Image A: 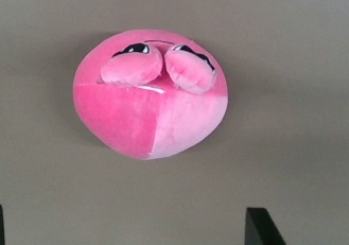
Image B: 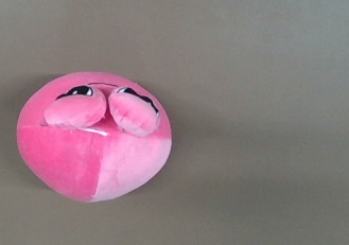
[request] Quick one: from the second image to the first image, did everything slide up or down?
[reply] up
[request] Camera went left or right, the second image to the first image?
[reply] left
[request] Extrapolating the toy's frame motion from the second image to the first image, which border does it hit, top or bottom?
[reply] top
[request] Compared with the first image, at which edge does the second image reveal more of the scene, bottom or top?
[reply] top
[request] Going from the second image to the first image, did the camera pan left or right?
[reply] left
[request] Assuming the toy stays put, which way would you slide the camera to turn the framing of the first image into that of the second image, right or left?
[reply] right
